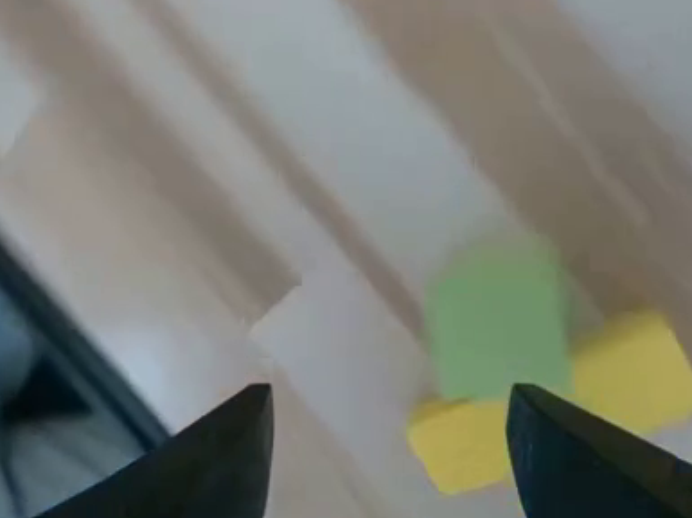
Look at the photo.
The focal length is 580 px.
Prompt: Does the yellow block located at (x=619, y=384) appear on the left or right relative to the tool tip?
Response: My answer: right.

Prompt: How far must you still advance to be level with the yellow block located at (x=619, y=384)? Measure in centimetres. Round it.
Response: Approximately 3 cm.

